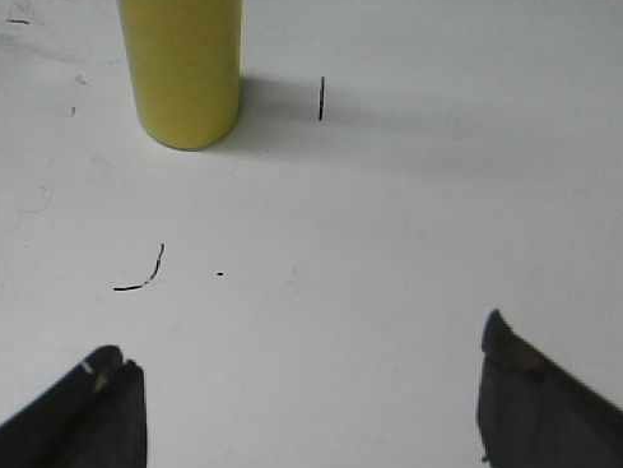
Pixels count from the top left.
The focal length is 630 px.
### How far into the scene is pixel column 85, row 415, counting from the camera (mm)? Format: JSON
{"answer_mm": 90}

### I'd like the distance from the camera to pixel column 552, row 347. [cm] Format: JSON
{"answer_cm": 35.9}

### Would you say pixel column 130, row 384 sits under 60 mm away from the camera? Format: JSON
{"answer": false}

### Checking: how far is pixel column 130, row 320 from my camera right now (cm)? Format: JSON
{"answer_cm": 33.2}

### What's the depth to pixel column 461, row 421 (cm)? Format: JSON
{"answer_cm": 33.1}

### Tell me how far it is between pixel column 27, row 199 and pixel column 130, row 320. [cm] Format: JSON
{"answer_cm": 9.7}

